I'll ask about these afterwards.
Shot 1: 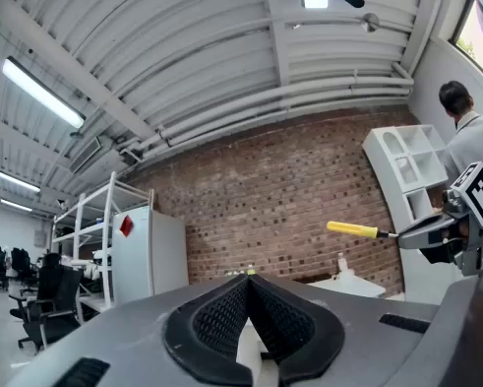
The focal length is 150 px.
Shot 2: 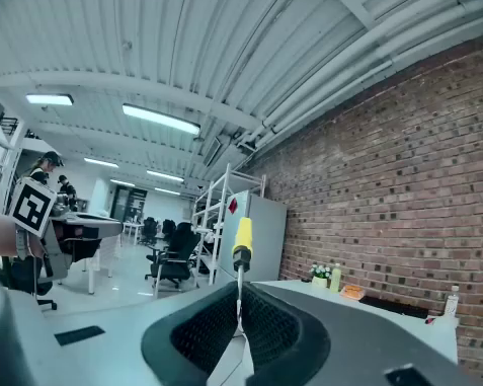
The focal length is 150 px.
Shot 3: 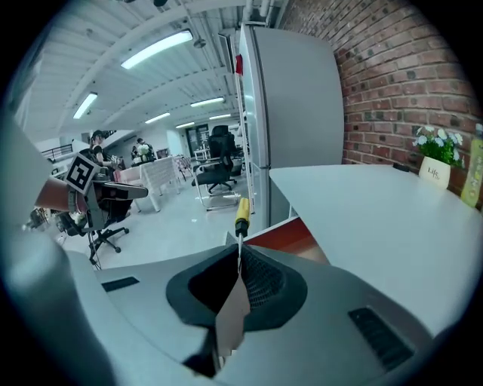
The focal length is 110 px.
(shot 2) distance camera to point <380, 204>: 0.86 meters
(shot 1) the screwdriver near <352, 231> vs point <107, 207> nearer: the screwdriver near <352, 231>
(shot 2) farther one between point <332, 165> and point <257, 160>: point <257, 160>
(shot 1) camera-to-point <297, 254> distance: 1.23 meters
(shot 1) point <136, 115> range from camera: 1.66 meters
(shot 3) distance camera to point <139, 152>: 1.34 meters
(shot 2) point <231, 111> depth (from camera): 2.20 meters
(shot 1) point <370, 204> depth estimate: 1.16 meters
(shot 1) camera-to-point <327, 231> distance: 1.22 meters
